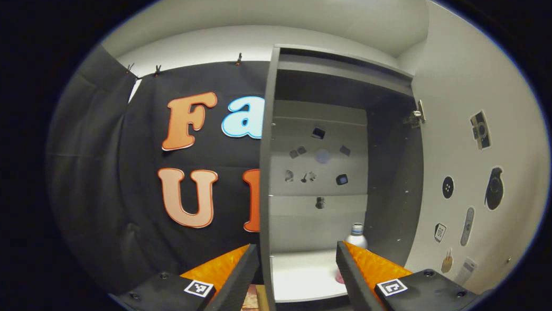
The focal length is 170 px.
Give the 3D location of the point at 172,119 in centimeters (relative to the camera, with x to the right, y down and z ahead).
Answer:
(-50.8, -20.8, 69.9)

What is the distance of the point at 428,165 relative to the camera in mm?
276

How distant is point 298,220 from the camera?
53.9 centimetres

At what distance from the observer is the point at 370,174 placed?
552 mm

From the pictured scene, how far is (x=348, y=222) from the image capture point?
542 millimetres

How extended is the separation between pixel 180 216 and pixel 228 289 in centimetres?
73.7

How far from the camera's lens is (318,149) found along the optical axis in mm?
583

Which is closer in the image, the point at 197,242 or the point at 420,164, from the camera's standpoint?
the point at 420,164

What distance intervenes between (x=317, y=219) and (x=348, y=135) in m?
0.372

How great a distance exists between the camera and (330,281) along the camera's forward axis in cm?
29.8

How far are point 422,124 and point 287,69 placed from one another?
355mm

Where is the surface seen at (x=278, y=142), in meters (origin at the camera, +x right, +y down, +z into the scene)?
(0.008, -0.053, 0.580)

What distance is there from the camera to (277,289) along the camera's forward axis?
28.1 centimetres

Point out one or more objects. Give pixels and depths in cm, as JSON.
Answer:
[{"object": "grey cabinet", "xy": [276, 188], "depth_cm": 56.0}, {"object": "bottle", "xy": [356, 236], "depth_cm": 33.2}, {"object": "white shelf", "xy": [302, 280], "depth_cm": 31.8}]

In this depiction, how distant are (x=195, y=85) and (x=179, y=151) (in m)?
0.385

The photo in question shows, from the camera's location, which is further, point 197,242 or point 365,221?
point 197,242

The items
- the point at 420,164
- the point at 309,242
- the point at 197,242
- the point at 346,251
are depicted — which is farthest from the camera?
the point at 197,242

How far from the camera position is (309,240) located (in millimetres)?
532
